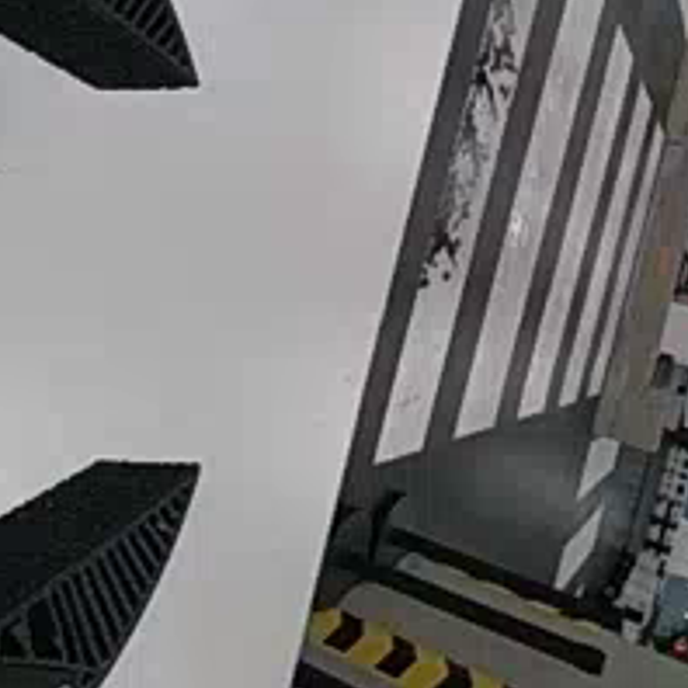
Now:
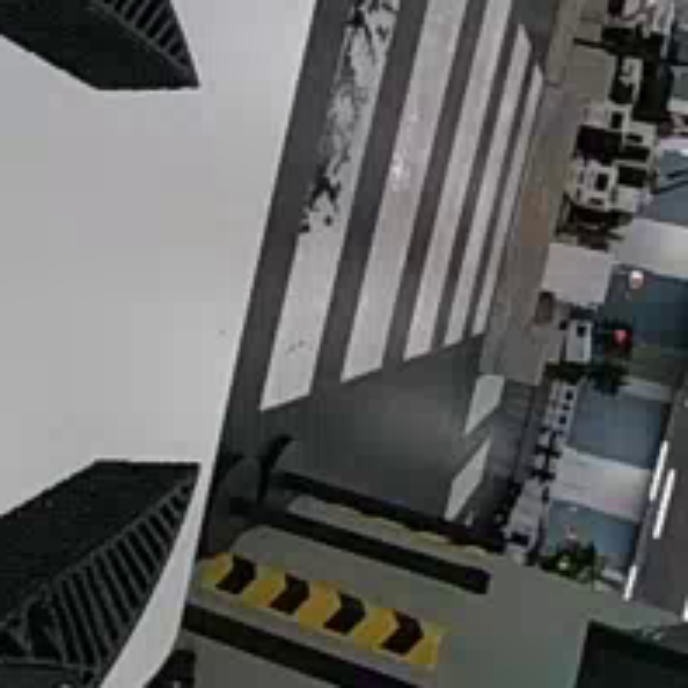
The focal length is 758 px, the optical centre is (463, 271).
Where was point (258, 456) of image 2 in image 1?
[371, 512]
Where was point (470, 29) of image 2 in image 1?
[592, 88]
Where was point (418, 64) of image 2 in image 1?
[539, 121]
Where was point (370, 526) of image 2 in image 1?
[478, 590]
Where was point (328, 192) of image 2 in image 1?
[447, 248]
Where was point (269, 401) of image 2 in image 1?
[382, 456]
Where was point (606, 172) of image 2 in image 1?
out of view
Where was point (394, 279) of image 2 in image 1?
[510, 336]
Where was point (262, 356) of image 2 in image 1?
[379, 410]
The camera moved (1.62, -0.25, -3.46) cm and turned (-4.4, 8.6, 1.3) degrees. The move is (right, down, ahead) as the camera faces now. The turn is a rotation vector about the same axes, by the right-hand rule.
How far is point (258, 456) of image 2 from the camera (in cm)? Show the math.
In image 1: (371, 512)
Lens distortion: small
Without the rotation = (371, 512) rotated by (4.4, -8.6, -1.3) degrees = (261, 459)
Shift in x = 261 - 258 = 3 px, too small to triangulate
Estimated depth ~ 264.1 cm
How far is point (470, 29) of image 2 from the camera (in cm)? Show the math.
In image 1: (592, 88)
Lens distortion: small
Without the rotation = (592, 88) rotated by (4.4, -8.6, -1.3) degrees = (474, 26)
Shift in x = 474 - 470 = 4 px, too small to triangulate
Estimated depth ~ 388.4 cm
